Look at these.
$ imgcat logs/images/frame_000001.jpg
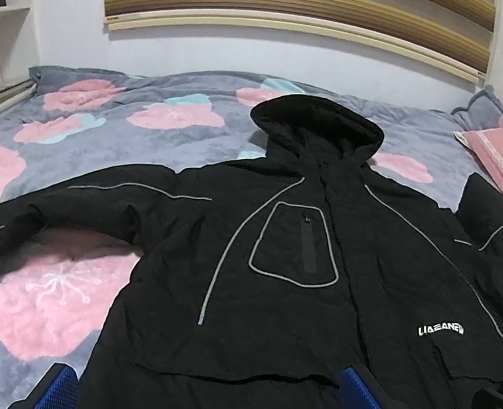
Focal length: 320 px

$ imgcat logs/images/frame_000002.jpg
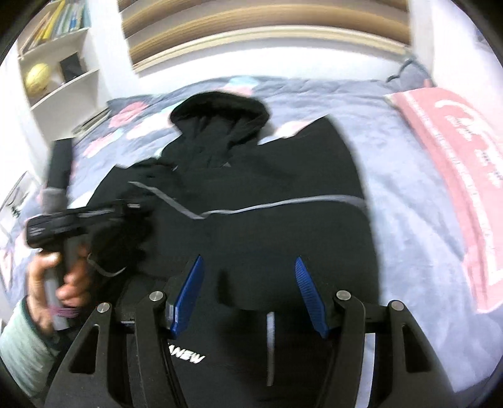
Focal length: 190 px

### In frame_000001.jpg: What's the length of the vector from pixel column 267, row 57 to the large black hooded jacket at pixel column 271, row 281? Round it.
92 centimeters

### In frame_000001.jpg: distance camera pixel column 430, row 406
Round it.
21 centimeters

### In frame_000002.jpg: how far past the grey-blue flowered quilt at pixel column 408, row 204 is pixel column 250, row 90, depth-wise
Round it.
43 centimeters

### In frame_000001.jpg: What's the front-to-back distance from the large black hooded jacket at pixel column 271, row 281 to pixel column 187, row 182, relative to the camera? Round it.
17 centimeters

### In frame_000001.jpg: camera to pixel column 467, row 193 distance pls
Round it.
50 centimeters

